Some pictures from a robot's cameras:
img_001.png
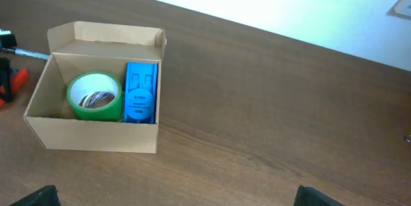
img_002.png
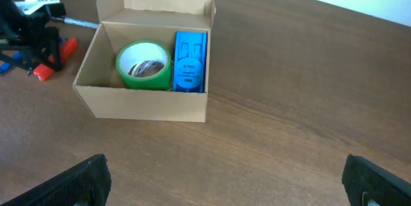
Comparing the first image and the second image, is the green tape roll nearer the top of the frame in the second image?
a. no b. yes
b. yes
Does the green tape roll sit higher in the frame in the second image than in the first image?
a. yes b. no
a. yes
